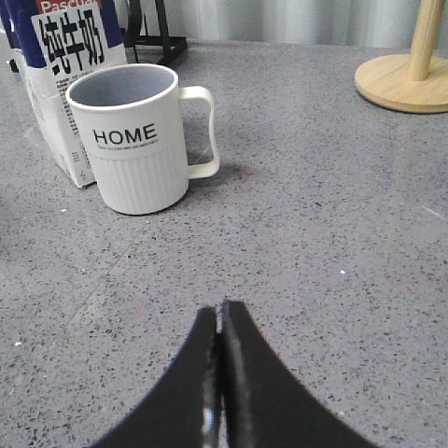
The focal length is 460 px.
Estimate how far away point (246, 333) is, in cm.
9.6
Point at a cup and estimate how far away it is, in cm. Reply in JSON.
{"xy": [126, 111], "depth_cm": 29.6}
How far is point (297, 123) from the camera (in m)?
0.461
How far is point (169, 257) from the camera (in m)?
0.322
